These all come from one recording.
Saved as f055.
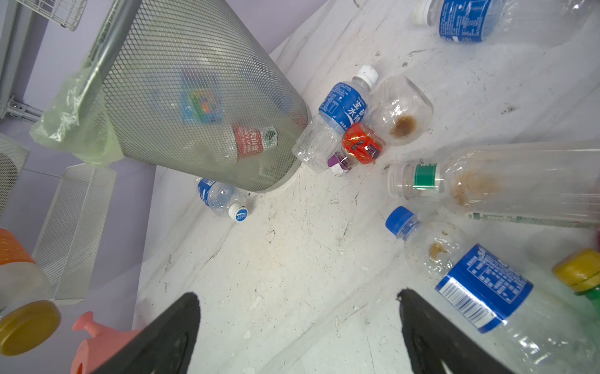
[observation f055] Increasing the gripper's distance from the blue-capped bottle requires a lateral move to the left.
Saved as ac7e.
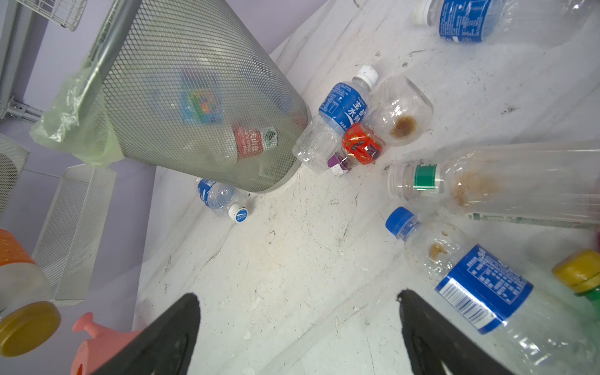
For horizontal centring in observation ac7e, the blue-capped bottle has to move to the left.
